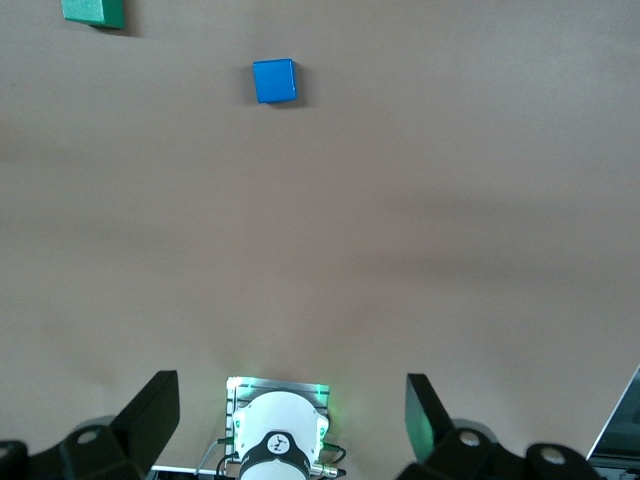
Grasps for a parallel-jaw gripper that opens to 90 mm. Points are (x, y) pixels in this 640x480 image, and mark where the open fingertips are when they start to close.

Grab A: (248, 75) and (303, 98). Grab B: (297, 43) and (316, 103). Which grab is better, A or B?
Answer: A

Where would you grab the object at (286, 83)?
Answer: [[251, 84], [303, 79]]

